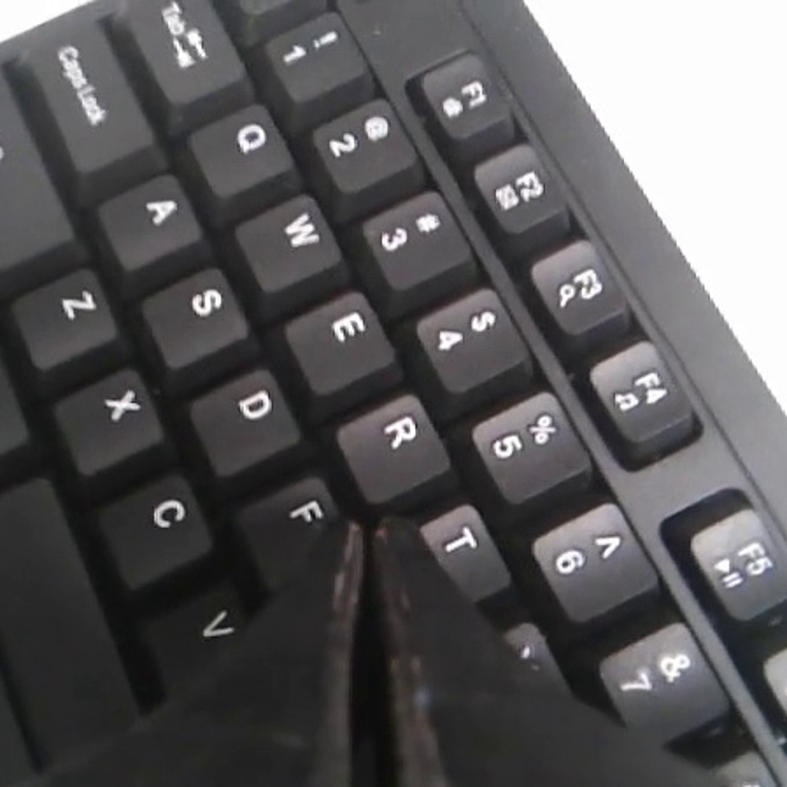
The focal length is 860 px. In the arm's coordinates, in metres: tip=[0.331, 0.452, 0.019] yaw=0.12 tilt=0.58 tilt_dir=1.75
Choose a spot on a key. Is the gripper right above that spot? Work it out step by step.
Key: at (60, 658)
Going straight down, the gripper lands at: (364, 625)
Offset right in the image: about -0.045 m
Offset up in the image: about -0.006 m
Image right, in the arm's axes = (cos(yaw), sin(yaw)) = (cos(0.12), sin(0.12)) = (0.993, 0.120)
Image up, in the arm's axes = (-sin(yaw), cos(yaw)) = (-0.120, 0.993)
Move = offset right * image right + offset up * image up = -0.045 * (0.993, 0.120) + (-0.006) * (-0.120, 0.993) = (-0.044, -0.011) m
New position = tip + move = (0.331, 0.452) + (-0.044, -0.011) = (0.287, 0.441) m
Length of the move = sqrt((-0.044)^2 + (-0.011)^2) = 0.045 m
Lined up (within 0.02 m)? 0.045 >= 0.02, so no
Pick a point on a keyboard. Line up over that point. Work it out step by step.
Keyboard: at (200, 279)
Going straight down, the gripper lands at: (364, 625)
Offset right in the image: about -0.028 m
Offset up in the image: about 0.054 m
Image right, in the arm's axes = (cos(yaw), sin(yaw)) = (cos(0.12), sin(0.12)) = (0.993, 0.120)
Image up, in the arm's axes = (-sin(yaw), cos(yaw)) = (-0.120, 0.993)
Move = offset right * image right + offset up * image up = -0.028 * (0.993, 0.120) + 0.054 * (-0.120, 0.993) = (-0.034, 0.050) m
New position = tip + move = (0.331, 0.452) + (-0.034, 0.050) = (0.297, 0.502) m
Length of the move = sqrt((-0.034)^2 + 0.050^2) = 0.060 m
Lined up to begin with (within 0.02 m)? 0.060 >= 0.02, so no
